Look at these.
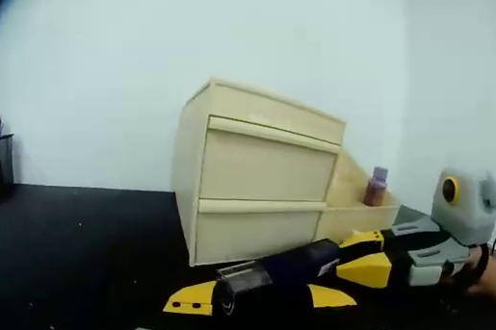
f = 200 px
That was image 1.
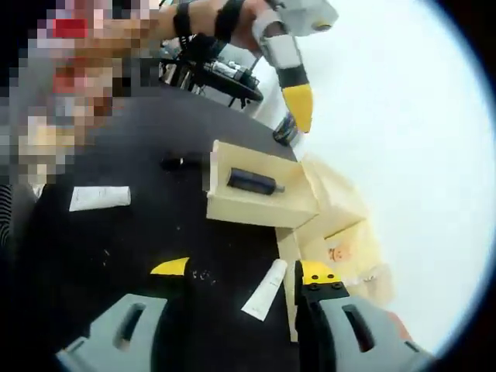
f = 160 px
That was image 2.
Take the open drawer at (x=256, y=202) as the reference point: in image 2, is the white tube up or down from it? down
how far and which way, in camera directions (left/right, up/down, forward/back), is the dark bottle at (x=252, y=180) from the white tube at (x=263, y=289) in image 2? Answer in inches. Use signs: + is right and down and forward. -0.7, -7.0, 2.6
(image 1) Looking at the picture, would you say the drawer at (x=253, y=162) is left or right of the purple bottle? left
